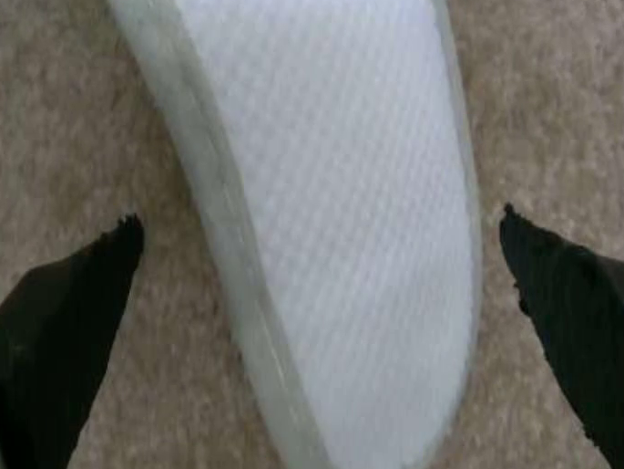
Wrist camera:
nearer the camera, the surface at (442, 10) or the slipper @ (342, 181): slipper @ (342, 181)
camera-to-surface at (195, 54) distance (inches): 3.6
depth reading for the surface at (298, 459) (inches): 4.3
measured depth of the surface at (600, 22) (inches): 6.6
deeper of the surface at (125, 364) and the surface at (521, 375): surface at (521, 375)
the surface at (521, 375) to the slipper @ (342, 181) straight line (inches): 3.8
distance from camera to the surface at (337, 213) (inches): 4.4
